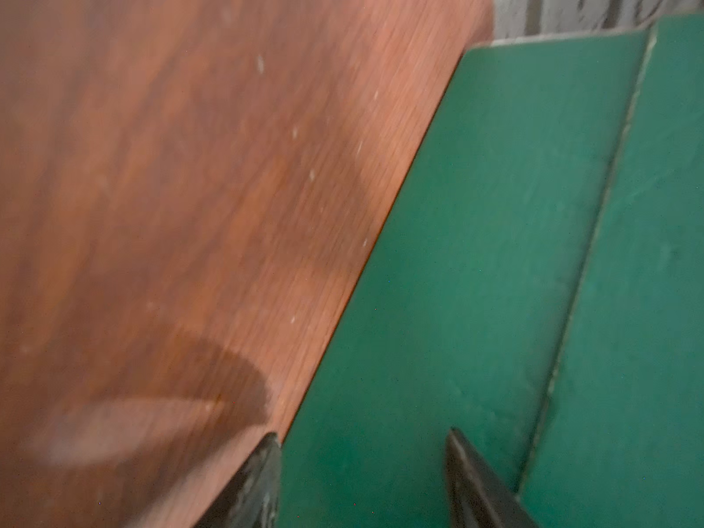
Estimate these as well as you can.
> Compute the depth of the point at (636, 140) in camera coordinates. (Unit: centimeters) Number only.
9.8
> depth from camera for the point at (191, 167)
(Unit: centimeters) Number only.
6.9
> Determine whether the point at (346, 490) is positioned at a distance of less than 14 cm from the camera. Reply YES or NO.
YES
> between the point at (667, 137) and the point at (588, 510) which is further from camera
point at (667, 137)
> The point at (680, 257) is how far from the camera? (Unit: centimeters) Number only.
8.0
> How far back from the lens is the point at (221, 328)? (Unit: centimeters) Number only.
8.4
> Now find how far the point at (191, 167) is from the point at (588, 510). (Unit: centimeters) Number only.
12.2
